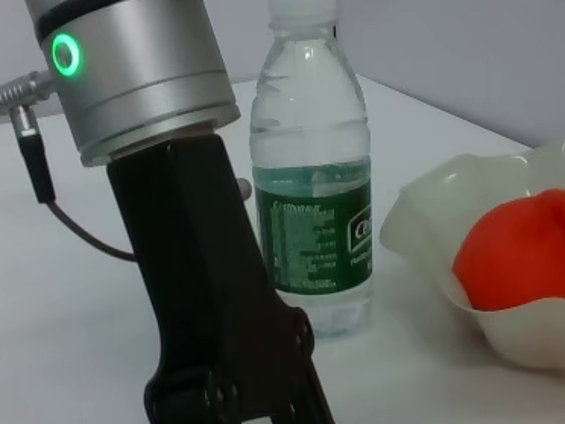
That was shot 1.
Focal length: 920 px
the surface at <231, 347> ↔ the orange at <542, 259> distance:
190 millimeters
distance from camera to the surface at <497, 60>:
750 millimeters
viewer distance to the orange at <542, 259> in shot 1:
427 millimeters
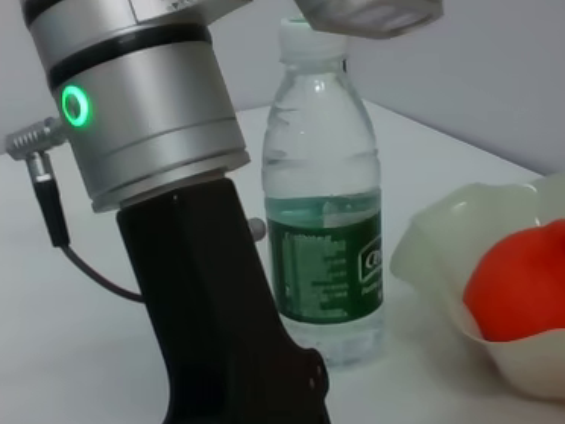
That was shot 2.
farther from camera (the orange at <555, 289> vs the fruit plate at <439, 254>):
the fruit plate
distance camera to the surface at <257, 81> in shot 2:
956 millimeters
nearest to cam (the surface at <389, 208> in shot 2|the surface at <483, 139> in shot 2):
the surface at <389, 208> in shot 2
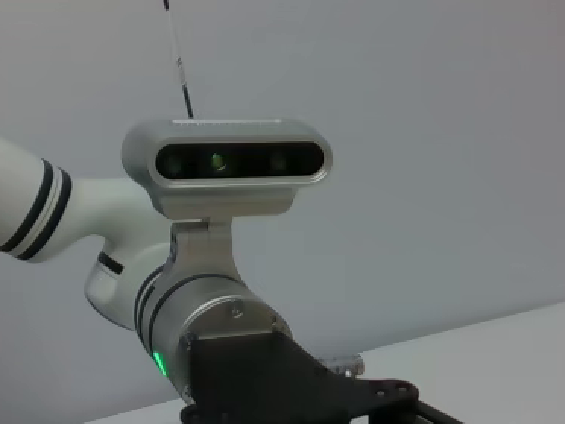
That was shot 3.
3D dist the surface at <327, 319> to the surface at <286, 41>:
270 millimeters
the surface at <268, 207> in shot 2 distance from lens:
460 millimeters
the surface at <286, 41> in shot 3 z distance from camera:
850 millimeters
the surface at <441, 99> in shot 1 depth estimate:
833 millimeters
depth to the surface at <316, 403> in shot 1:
338 millimeters
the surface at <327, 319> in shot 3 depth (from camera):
899 millimeters
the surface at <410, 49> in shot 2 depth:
869 millimeters
